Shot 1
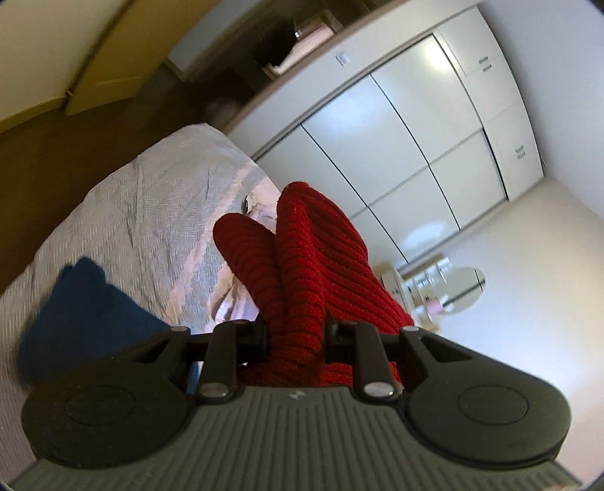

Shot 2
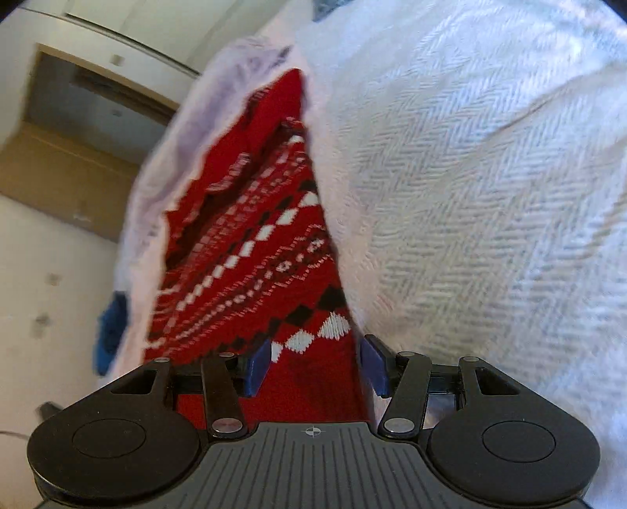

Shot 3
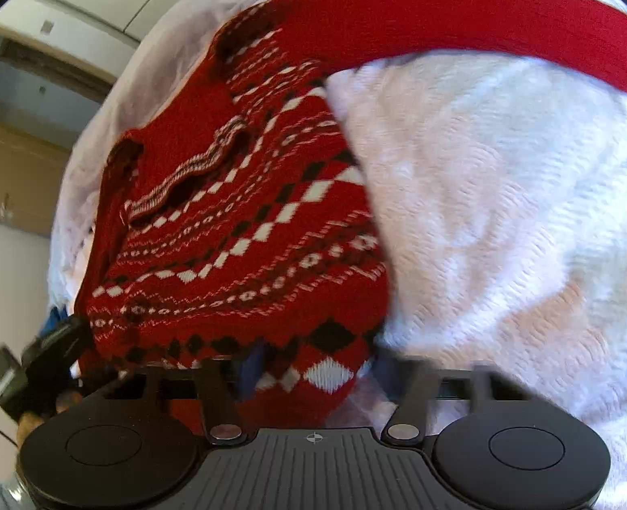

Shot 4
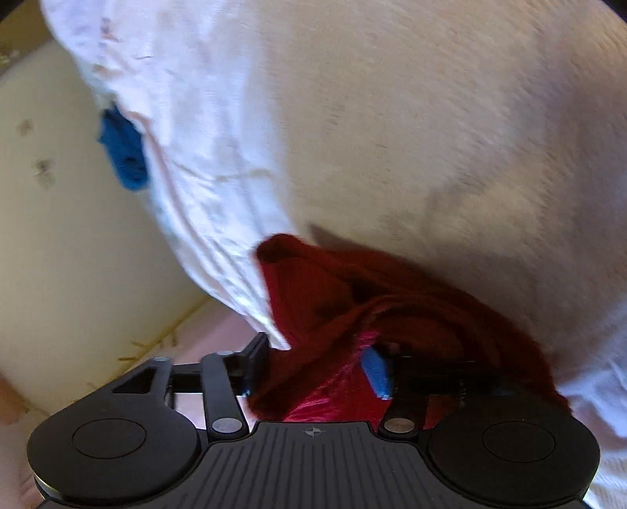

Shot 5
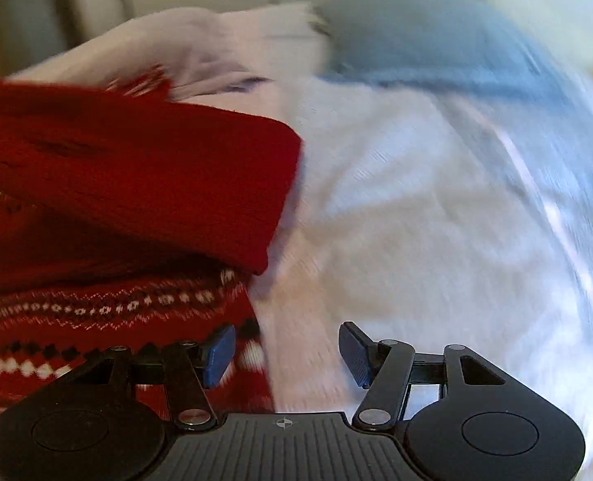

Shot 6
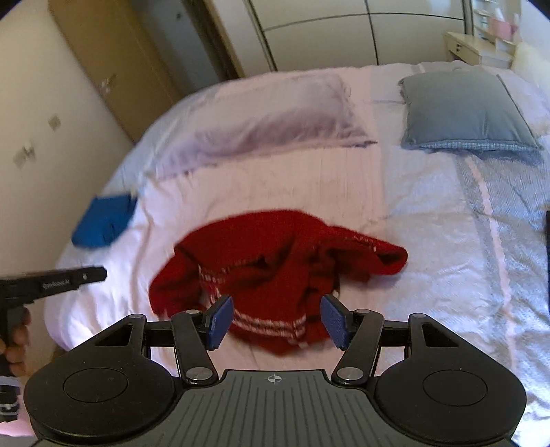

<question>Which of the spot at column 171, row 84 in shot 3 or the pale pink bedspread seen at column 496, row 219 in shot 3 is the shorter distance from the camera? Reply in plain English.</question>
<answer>Should be the pale pink bedspread seen at column 496, row 219 in shot 3.</answer>
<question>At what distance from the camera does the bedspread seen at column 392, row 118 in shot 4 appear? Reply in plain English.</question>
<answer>10.5 centimetres from the camera.</answer>
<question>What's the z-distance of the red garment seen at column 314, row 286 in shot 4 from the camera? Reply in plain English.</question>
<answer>Depth: 14.9 centimetres.</answer>
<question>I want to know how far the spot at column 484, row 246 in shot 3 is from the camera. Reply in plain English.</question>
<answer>That's 15.0 centimetres.</answer>
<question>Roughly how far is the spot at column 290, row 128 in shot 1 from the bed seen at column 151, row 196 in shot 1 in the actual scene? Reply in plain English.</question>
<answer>About 147.0 centimetres.</answer>
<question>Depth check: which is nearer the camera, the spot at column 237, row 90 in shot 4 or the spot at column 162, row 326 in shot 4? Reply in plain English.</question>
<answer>The spot at column 237, row 90 in shot 4.</answer>
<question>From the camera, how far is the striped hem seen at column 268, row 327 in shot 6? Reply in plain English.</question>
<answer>Somewhere near 39.3 centimetres.</answer>
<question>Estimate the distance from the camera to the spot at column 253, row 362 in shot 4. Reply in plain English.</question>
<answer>I'd say 10.0 centimetres.</answer>
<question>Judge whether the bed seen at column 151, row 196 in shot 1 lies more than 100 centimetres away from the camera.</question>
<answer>no</answer>
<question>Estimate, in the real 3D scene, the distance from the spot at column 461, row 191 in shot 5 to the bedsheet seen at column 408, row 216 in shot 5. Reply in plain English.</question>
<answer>6.8 centimetres</answer>
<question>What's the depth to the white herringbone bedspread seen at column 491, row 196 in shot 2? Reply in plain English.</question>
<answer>Around 12.8 centimetres.</answer>
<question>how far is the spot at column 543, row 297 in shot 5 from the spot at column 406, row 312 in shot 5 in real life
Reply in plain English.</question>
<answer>11.8 centimetres or so.</answer>
